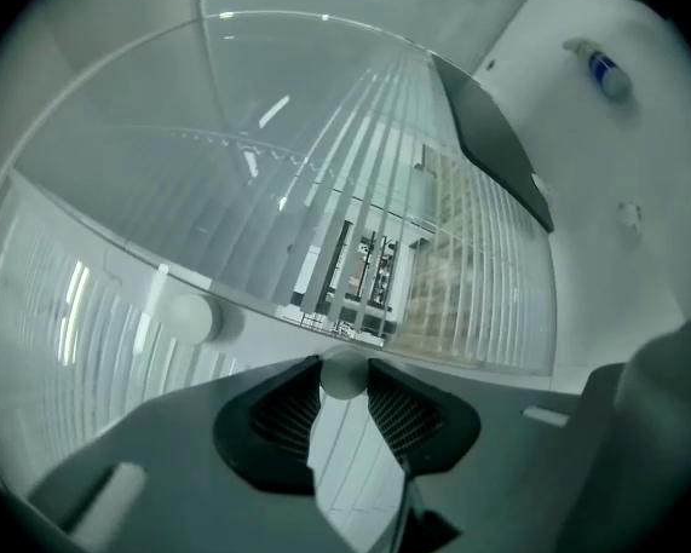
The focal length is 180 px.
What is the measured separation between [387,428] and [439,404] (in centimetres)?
4.8

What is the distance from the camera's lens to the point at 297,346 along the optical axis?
10.0 centimetres

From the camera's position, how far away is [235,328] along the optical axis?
9.5 centimetres

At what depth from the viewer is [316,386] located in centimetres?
9.6

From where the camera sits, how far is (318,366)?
9.7 centimetres

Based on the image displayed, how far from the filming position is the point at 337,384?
98mm

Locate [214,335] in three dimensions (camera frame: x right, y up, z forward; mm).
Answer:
(-72, -33, 87)

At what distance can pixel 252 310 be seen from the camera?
3.99 inches

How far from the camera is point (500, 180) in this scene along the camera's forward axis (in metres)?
0.182

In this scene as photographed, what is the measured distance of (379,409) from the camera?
3.41 inches

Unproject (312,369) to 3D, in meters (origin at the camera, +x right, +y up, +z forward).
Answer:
(-0.017, -0.050, 0.091)

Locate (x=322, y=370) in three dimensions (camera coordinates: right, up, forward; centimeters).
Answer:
(-1.3, -5.4, 9.8)

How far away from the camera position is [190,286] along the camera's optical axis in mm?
94

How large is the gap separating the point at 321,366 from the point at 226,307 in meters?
0.064

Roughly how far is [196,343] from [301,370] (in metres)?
0.059

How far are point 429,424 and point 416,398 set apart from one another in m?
0.010
